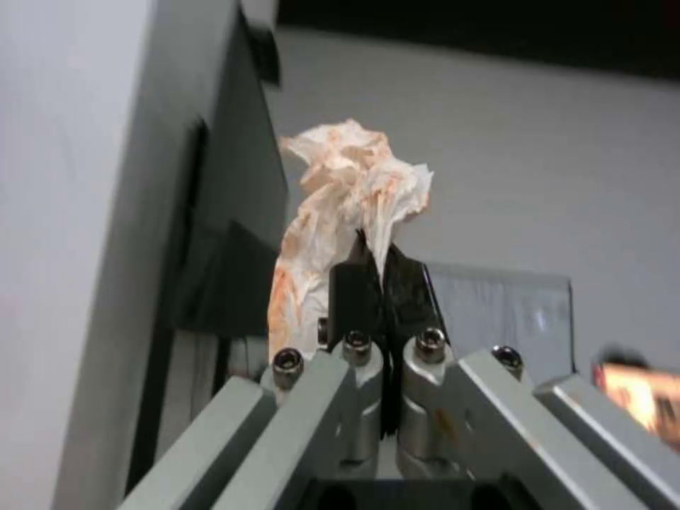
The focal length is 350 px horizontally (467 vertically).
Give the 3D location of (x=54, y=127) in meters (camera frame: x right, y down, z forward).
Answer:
(-0.652, -0.218, 0.778)

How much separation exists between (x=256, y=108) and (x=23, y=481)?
2.710ft

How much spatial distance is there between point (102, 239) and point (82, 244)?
0.044m

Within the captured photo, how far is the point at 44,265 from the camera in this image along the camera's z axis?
739mm

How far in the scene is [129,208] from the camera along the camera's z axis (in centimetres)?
79.7

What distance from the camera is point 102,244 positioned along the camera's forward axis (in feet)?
2.448

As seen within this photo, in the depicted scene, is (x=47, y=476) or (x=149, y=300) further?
(x=149, y=300)

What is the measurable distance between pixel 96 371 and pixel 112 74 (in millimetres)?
510

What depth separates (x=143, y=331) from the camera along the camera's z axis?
90.3cm

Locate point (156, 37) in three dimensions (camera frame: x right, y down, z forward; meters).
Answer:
(-0.448, -0.397, 0.830)

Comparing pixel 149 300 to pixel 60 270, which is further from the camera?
pixel 149 300

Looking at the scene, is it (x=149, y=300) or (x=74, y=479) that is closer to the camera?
(x=74, y=479)

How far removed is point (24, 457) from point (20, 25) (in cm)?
72.9

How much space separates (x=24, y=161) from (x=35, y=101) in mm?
108

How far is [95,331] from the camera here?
2.422ft

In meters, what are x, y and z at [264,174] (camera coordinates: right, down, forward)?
(-0.257, -0.203, 1.153)

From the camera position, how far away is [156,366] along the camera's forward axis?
0.817 metres

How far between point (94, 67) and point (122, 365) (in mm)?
533

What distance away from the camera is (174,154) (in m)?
0.950

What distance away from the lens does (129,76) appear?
79.5 cm

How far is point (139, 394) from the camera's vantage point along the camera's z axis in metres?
0.912
